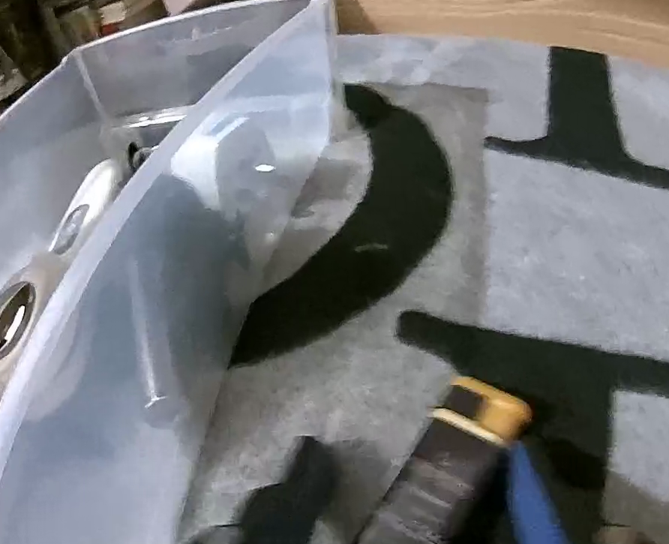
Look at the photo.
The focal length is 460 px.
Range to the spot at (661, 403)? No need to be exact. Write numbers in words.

Four inches.

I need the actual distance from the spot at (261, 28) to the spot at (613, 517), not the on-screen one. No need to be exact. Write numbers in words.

Nine inches.

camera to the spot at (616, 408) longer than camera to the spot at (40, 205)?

No.

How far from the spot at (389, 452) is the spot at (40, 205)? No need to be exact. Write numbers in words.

Nine inches.

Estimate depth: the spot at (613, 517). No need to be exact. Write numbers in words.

Four inches.

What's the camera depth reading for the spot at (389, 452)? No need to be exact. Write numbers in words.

Five inches.

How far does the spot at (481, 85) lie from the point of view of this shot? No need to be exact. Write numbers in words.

Ten inches.

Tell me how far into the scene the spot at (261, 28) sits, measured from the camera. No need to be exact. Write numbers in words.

Eight inches.

